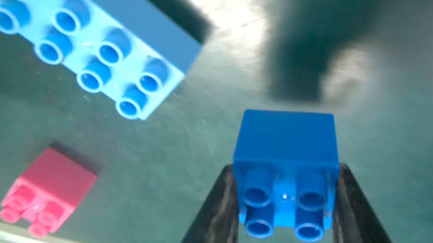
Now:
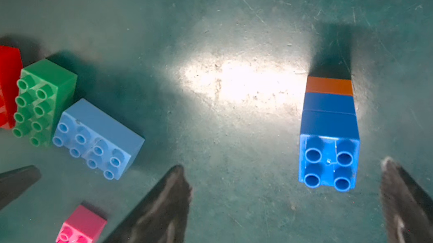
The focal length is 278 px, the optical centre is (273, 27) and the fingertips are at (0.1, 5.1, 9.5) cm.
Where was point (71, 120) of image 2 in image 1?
out of view
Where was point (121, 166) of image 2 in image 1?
[159, 93]
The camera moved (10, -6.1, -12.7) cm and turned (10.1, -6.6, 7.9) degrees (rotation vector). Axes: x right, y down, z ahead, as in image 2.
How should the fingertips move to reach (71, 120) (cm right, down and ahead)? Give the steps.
In image 1: out of view, so can't triangulate
Depth ≈ 22.7 cm
Right of the camera ≈ -16.6 cm
Down from the camera ≈ 7.2 cm
Offset = (right, down, depth) − fingertips = (-16.6, 7.2, 22.7) − (0.1, 5.1, 9.5) = (-16.7, 2.1, 13.2) cm
Between the fingers? no
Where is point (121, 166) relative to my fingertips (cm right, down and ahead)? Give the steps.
In image 1: (159, 93)
Lens distortion: small
Without the rotation = (159, 93) rotated by (-10.1, 6.6, -7.9) degrees = (203, 157)
Parallax in x = 203 − 121 = 82 px
Pixels from centre = 203 − 273 = -70 px
Depth = (focal length × move right − pixels from centre × move ahead) / parallax = (278 × 10 − (-70) × (-12.7)) / 82 = (2780 − 889) / 82 = 1891 / 82 = 23.1 cm
Right of the camera ≈ -12.7 cm
Down from the camera ≈ 10.8 cm
Offset = (right, down, depth) − fingertips = (-12.7, 10.8, 23.1) − (0.1, 5.1, 9.5) = (-12.8, 5.7, 13.6) cm
Between the fingers? no
